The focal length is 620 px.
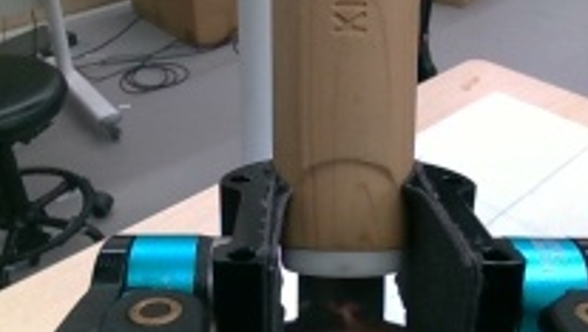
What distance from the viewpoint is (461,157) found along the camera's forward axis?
24.21 inches

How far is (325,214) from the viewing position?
104 millimetres

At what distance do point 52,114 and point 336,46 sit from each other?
1.145 m

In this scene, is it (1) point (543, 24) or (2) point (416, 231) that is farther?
(1) point (543, 24)

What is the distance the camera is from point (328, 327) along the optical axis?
100 millimetres

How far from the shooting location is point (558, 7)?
9.269 ft

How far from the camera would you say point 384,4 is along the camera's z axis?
9.9 cm

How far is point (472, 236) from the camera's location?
0.083 metres

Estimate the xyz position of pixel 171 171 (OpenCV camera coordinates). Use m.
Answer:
(-0.334, 0.016, 1.674)

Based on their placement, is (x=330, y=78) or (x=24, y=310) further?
(x=24, y=310)

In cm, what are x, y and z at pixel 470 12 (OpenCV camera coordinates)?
(77.4, -67.4, 274.3)

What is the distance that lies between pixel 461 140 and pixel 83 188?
1011 millimetres

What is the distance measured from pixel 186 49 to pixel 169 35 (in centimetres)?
15.2

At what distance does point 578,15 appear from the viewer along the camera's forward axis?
2742 millimetres

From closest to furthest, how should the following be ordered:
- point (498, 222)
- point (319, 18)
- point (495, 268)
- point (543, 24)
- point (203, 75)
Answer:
point (495, 268) < point (319, 18) < point (498, 222) < point (203, 75) < point (543, 24)

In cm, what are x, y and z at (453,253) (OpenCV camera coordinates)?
(2.1, 1.2, 8.2)

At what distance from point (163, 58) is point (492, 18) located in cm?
142.0

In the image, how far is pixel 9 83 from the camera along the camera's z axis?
3.800 ft

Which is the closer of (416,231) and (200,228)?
(416,231)

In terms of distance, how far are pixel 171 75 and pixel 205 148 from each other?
1.656ft

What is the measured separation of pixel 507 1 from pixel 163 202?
6.664 ft

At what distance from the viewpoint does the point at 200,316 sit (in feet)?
0.223

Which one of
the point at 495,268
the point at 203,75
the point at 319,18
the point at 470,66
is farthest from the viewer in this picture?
the point at 203,75
